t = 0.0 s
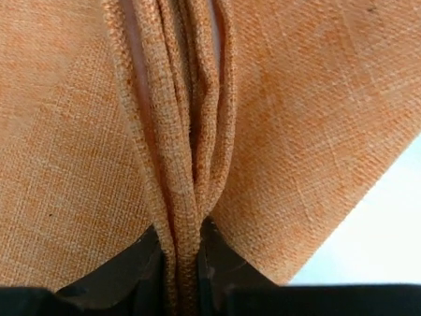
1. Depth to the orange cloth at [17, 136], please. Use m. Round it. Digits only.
0.17
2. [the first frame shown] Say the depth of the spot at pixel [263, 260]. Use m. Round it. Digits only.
0.14
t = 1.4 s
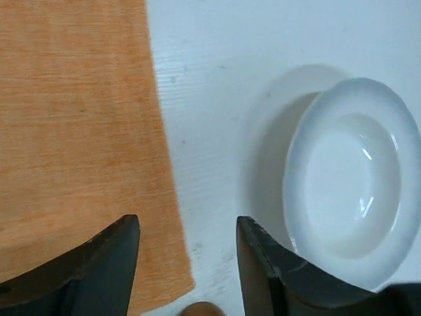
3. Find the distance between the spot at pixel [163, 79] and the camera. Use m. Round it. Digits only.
0.25
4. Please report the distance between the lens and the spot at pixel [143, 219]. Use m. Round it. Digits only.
0.23
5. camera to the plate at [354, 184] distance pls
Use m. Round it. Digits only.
0.34
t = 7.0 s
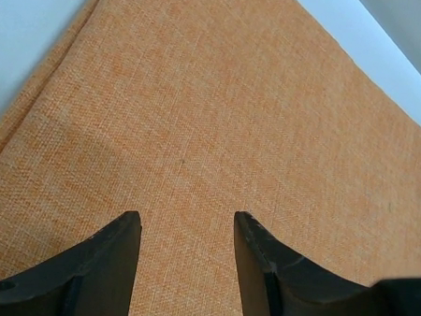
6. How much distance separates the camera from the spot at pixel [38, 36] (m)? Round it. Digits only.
0.21
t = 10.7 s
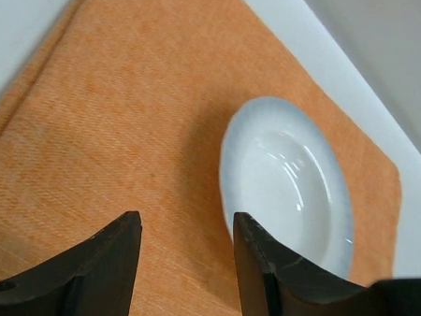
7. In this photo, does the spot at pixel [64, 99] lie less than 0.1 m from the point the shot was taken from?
No
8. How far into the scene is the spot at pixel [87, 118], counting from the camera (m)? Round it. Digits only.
0.22
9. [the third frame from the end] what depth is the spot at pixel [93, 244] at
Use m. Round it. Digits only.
0.10
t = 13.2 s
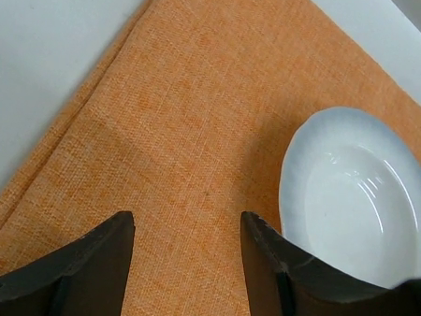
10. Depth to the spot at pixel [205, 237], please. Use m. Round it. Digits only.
0.23
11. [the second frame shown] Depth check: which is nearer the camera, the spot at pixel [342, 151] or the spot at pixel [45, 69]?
spot at pixel [45, 69]
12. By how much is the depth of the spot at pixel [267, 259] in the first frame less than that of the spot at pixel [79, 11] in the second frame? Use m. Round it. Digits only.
0.07
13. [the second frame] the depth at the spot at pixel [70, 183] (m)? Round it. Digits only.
0.22
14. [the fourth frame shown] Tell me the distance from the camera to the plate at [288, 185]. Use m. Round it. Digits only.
0.34
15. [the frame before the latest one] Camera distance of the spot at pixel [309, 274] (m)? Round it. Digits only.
0.08
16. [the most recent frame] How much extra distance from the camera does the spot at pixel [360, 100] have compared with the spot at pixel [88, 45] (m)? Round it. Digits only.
0.12
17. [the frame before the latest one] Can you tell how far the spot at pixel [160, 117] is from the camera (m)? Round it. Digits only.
0.27
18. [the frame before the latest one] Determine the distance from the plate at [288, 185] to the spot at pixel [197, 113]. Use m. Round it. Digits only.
0.11
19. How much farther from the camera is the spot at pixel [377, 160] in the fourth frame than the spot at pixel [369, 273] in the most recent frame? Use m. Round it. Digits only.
0.21
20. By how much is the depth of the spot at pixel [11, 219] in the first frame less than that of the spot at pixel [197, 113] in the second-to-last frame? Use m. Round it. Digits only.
0.13
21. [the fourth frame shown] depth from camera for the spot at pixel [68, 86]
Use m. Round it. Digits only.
0.21
